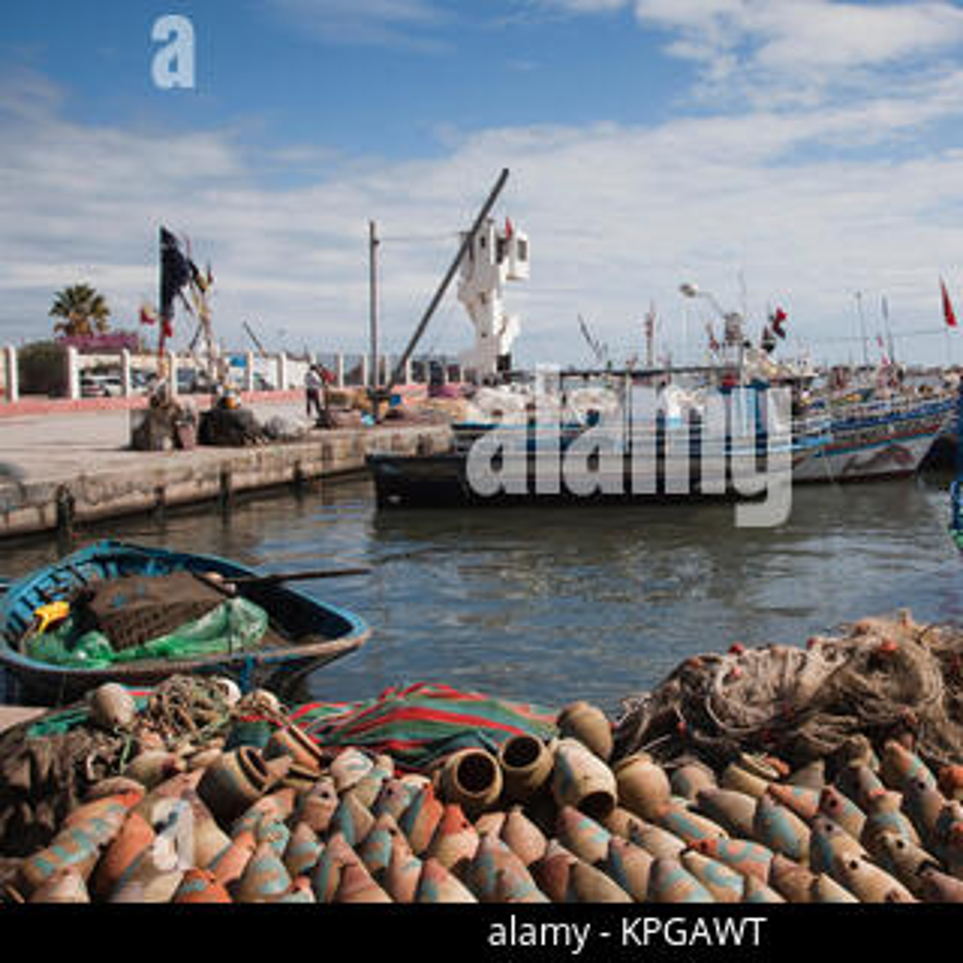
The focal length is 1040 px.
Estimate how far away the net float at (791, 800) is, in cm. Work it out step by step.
Edges: (766, 791), (820, 802)
True span ≈ 27.1 cm
Span in pixels = sqrt((820 - 766)^2 + (802 - 791)^2) = 55 px
Depth = focal length * true span / span in pixels = 1040 * 27.1 / 55 = 512.4 cm
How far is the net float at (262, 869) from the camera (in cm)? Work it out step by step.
Edges: (262, 843), (262, 902)
True span ≈ 24.6 cm
Span in pixels = 902 - 843 = 59 px
Depth = focal length * true span / span in pixels = 1040 * 24.6 / 59 = 433.6 cm
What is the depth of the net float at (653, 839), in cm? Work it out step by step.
Edges: (631, 823), (679, 857)
True span ≈ 26.7 cm
Span in pixels = sqrt((679 - 631)^2 + (857 - 823)^2) = 59 px
Depth = focal length * true span / span in pixels = 1040 * 26.7 / 59 = 470.6 cm
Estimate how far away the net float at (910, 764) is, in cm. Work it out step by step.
Edges: (884, 775), (935, 776)
True span ≈ 25.9 cm
Span in pixels = sqrt((935 - 884)^2 + (776 - 775)^2) = 51 px
Depth = focal length * true span / span in pixels = 1040 * 25.9 / 51 = 528.2 cm
